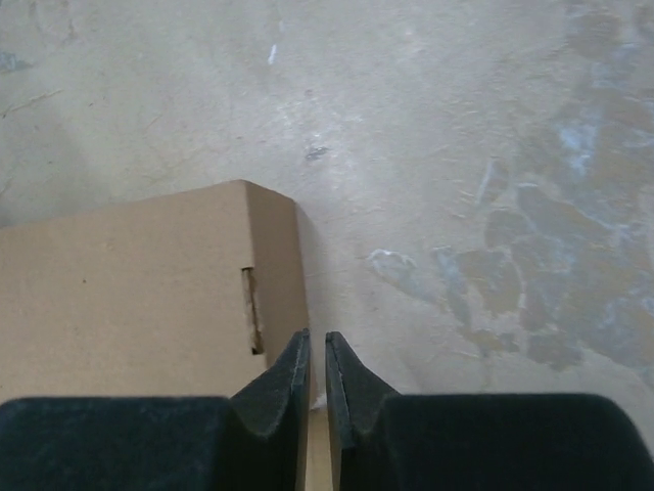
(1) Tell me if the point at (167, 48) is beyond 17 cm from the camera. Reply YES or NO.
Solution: YES.
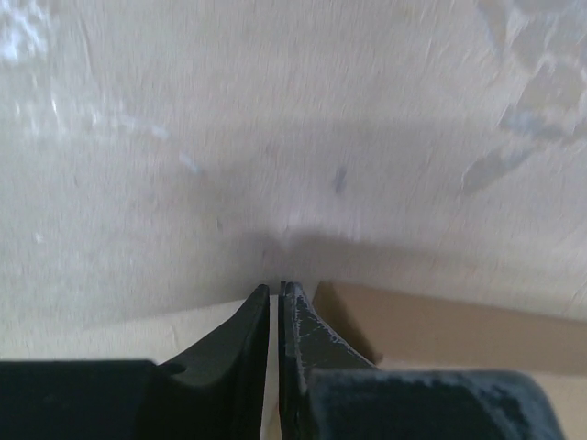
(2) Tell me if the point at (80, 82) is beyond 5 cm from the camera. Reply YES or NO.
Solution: YES.
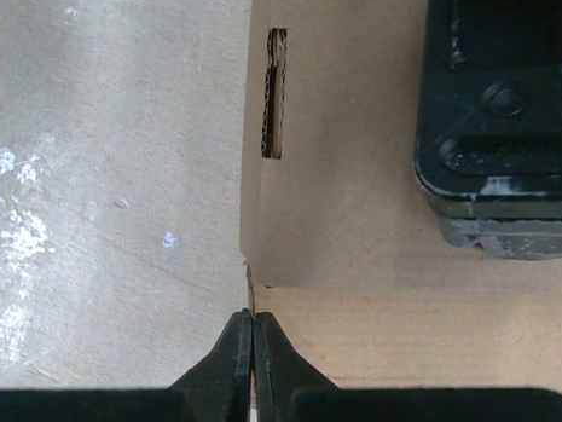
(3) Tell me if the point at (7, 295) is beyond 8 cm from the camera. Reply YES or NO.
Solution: YES.
